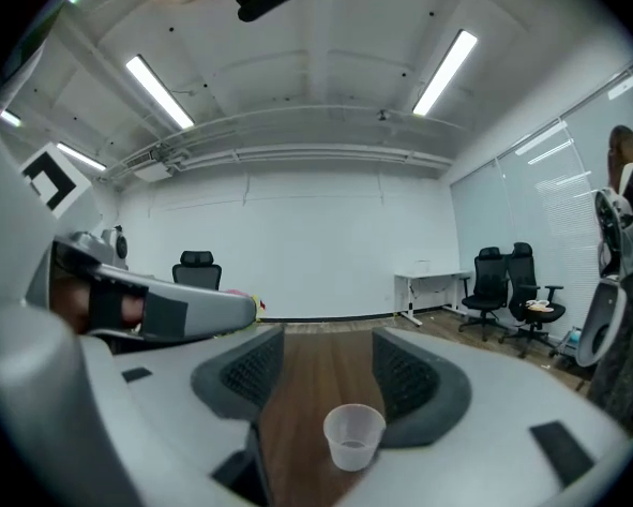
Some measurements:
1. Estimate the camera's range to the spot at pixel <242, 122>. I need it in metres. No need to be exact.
From the viewpoint of this photo, the spot at pixel <242, 122> is 2.3 m away.
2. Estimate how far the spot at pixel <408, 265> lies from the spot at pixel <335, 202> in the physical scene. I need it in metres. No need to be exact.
Going straight from the spot at pixel <335, 202> to the spot at pixel <408, 265> covers 1.7 m.
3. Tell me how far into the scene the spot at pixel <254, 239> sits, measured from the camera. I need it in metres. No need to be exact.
From the lens, the spot at pixel <254, 239> is about 2.6 m away.
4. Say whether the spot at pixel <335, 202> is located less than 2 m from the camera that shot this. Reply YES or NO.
NO.
